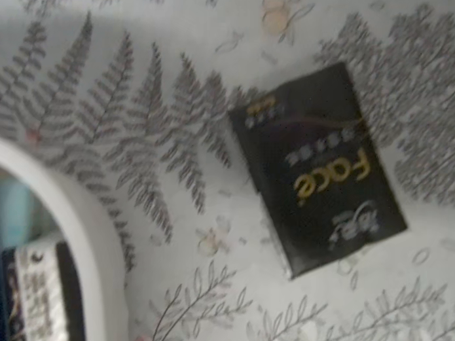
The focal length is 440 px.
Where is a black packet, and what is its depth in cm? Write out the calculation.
Location: (302, 133)
Edges: (283, 84), (351, 253)
Span in the image = sqrt((351 - 283)**2 + (253 - 84)**2) = 182 px
Actual span ~ 6.1 cm
Depth = focal length * actual span / span in the image = 440 * 6.1 / 182 = 14.7 cm
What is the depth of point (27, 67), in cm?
18.6
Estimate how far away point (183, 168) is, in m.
0.18
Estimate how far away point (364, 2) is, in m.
0.18
